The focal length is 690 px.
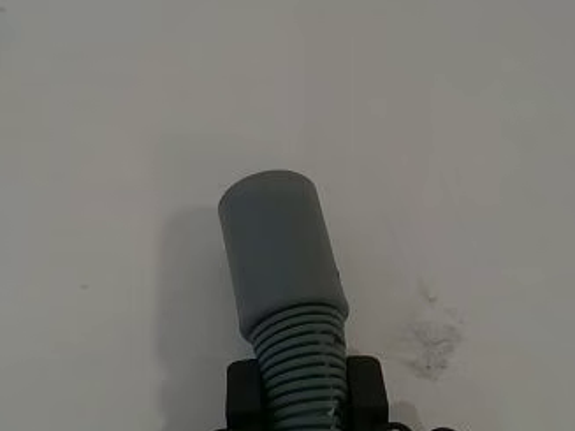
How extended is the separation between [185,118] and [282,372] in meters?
0.107

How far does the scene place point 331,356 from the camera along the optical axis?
0.162 meters

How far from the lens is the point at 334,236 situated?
21.5cm

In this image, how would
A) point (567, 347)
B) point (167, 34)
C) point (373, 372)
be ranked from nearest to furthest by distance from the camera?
1. point (373, 372)
2. point (567, 347)
3. point (167, 34)

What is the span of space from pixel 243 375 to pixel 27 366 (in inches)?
2.87

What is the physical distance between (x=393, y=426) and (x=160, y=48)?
160 mm

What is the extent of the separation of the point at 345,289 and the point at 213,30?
10.9 cm

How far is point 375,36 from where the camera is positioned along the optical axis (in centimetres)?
25.1

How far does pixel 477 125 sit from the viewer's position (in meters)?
0.235

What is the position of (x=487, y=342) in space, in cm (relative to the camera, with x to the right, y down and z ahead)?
(5.8, 3.7, 20.1)

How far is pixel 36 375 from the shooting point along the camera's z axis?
195 millimetres

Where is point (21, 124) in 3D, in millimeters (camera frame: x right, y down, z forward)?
(-92, -31, 237)

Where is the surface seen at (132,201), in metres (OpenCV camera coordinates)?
(-0.050, -0.004, 0.221)

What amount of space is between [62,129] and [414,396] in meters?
0.144

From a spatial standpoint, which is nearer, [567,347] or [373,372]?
[373,372]

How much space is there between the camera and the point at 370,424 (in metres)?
0.153

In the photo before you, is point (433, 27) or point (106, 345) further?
point (433, 27)

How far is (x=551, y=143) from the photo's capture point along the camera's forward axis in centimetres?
23.2

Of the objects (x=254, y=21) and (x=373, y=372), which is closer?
(x=373, y=372)

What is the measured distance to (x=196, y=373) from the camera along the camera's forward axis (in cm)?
19.5

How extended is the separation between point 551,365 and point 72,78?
18.3 cm

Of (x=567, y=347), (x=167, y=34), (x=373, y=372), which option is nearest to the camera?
(x=373, y=372)

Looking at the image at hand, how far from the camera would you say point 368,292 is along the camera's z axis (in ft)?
0.676
